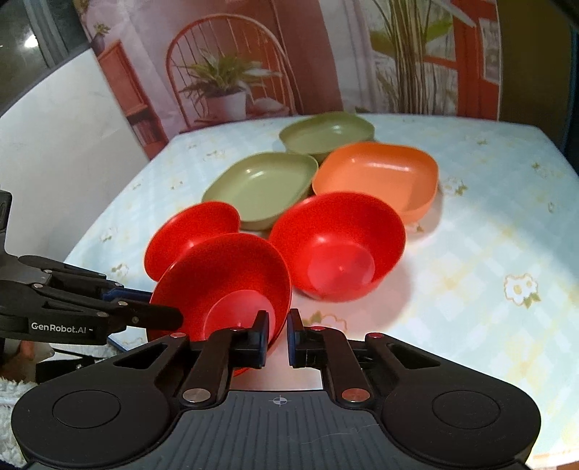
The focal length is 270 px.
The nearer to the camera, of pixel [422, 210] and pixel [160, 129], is pixel [422, 210].
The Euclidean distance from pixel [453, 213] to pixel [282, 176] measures 244 millimetres.
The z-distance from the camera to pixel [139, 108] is 822 millimetres.
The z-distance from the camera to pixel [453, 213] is 268 millimetres.
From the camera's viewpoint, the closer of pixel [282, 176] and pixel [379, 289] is pixel [379, 289].
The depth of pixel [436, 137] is 382 millimetres.
